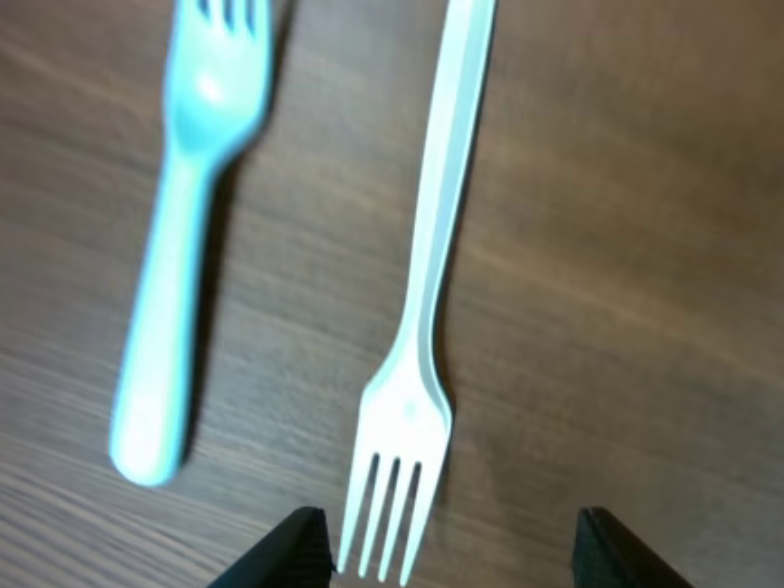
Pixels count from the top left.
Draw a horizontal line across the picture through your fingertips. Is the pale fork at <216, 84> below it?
No.
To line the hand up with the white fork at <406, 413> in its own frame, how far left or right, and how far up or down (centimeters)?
Move the gripper 1.4 centimeters to the left and 2.4 centimeters down.
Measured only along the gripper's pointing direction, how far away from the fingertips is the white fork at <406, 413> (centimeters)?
6.9 centimeters from the fingertips.
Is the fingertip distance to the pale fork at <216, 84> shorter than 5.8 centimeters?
no
